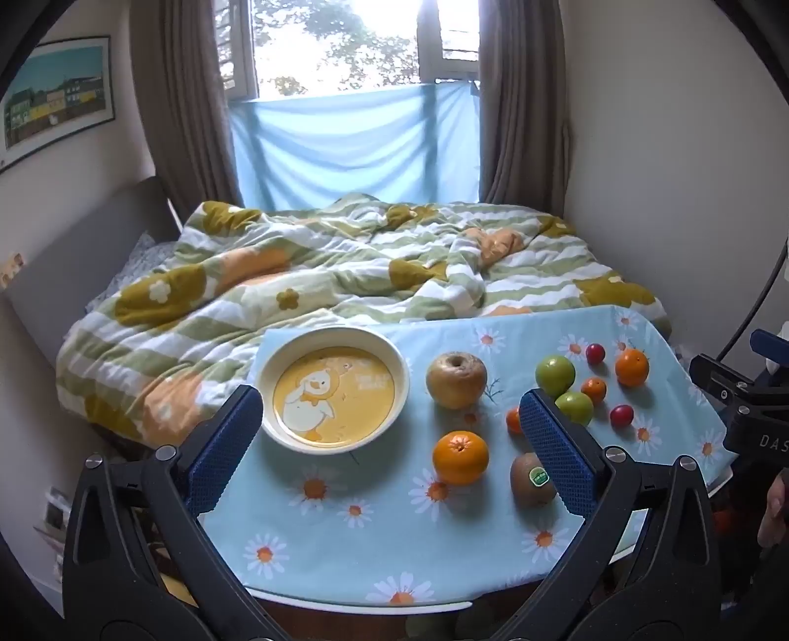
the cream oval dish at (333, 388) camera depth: 38.4 centimeters
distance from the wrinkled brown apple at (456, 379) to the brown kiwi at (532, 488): 14.7 centimeters
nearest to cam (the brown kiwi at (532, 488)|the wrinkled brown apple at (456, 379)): the brown kiwi
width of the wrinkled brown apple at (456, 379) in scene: 6.9 centimeters
